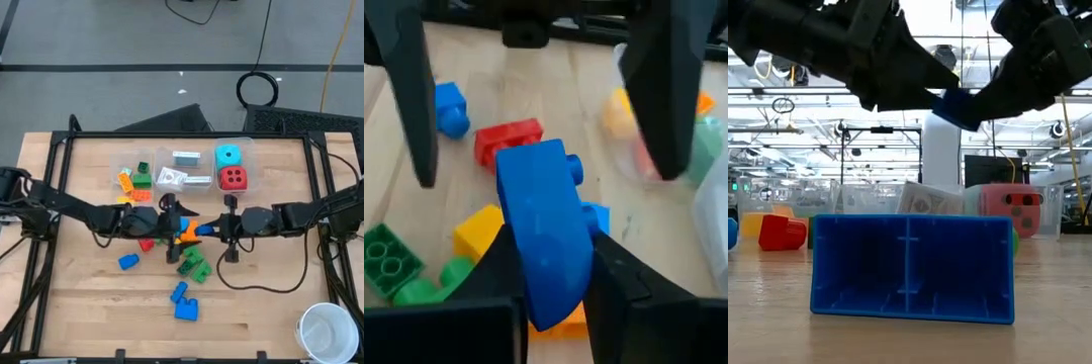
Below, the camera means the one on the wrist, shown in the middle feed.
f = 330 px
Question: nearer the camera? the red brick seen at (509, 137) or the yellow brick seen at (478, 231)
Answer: The yellow brick.

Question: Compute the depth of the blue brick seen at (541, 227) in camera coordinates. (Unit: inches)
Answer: Around 3.4in.

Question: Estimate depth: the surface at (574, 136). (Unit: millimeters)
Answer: Around 367mm.

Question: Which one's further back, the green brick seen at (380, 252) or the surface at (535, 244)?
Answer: The green brick seen at (380, 252).

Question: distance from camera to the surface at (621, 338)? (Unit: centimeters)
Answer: Around 6.7cm.

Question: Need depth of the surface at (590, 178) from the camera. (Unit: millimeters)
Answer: Around 328mm.

